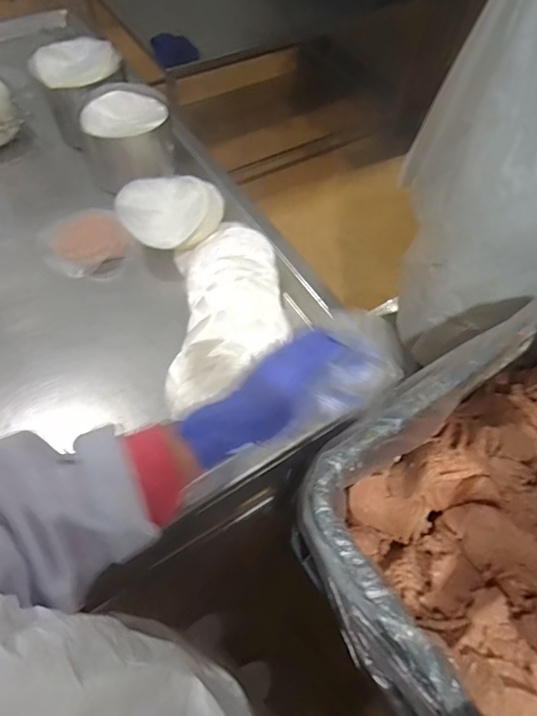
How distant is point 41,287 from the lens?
62.0 centimetres

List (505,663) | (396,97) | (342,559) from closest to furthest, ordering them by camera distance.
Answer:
(342,559) → (505,663) → (396,97)

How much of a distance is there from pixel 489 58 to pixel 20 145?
802 mm

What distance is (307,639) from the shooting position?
41.26 inches

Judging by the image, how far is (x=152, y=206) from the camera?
62.8 cm

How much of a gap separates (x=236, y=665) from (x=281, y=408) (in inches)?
38.37

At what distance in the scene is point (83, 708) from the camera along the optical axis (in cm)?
18.7

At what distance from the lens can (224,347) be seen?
565 millimetres

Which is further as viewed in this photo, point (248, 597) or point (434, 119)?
point (248, 597)

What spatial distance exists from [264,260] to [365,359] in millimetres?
282

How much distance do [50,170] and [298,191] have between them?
127.1 cm

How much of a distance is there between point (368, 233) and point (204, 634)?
1.501m

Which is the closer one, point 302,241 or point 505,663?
point 505,663

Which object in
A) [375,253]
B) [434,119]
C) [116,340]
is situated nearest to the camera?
[116,340]

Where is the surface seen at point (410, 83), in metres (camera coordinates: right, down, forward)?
(0.628, -1.218, 1.967)

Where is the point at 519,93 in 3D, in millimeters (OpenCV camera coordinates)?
(341, -361, 608)

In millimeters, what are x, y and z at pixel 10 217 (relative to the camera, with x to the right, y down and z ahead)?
(-403, -219, 675)

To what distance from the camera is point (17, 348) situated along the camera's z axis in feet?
1.867

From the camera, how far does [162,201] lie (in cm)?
63.5

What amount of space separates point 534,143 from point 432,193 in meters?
0.295

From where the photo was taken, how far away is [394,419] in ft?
1.557

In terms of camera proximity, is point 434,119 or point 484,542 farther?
point 434,119

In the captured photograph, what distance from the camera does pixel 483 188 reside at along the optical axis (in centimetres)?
68.7
